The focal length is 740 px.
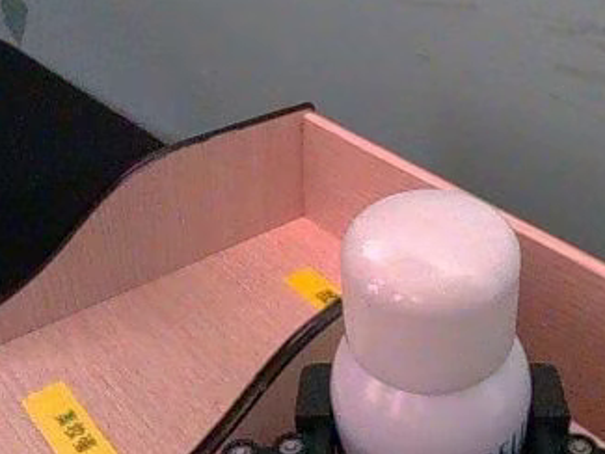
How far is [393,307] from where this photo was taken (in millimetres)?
123

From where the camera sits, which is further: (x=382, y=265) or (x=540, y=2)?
(x=540, y=2)

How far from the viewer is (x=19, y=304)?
28.1 cm

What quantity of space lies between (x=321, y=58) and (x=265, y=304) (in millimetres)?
181

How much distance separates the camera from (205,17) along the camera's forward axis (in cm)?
50.2

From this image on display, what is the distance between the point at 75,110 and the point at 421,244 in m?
0.585

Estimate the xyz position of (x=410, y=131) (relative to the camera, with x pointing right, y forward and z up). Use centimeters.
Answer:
(5.9, 39.1, 5.2)

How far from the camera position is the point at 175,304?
300mm

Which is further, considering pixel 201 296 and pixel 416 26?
pixel 416 26

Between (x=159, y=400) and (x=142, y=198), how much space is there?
0.079 meters

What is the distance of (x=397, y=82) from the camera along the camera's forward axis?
384 mm

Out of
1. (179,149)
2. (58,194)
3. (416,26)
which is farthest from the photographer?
(58,194)

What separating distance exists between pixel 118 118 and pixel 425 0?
0.367m

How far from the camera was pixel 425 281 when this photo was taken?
0.397 ft

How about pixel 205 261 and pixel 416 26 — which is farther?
pixel 416 26

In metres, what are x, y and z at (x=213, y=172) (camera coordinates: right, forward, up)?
(-0.036, 0.307, 0.023)

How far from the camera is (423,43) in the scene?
35.8 centimetres

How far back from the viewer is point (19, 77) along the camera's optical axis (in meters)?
0.721

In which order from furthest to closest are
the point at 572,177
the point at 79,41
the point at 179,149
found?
1. the point at 79,41
2. the point at 572,177
3. the point at 179,149

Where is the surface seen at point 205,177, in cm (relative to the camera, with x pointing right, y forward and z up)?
(-3.9, 30.6, 2.1)

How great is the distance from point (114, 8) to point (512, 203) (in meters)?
0.389

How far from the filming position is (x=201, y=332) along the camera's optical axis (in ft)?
0.940

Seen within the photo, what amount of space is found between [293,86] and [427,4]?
130mm
